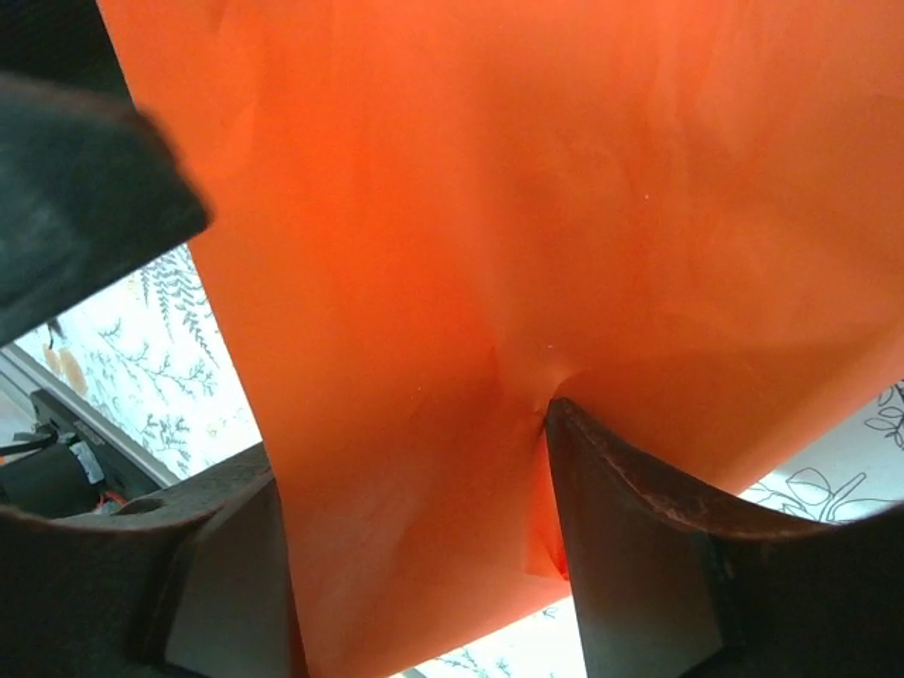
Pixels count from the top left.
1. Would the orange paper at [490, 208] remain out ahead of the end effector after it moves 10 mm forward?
Yes
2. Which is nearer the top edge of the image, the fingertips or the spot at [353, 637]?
The fingertips
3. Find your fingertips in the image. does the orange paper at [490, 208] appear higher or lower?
Higher
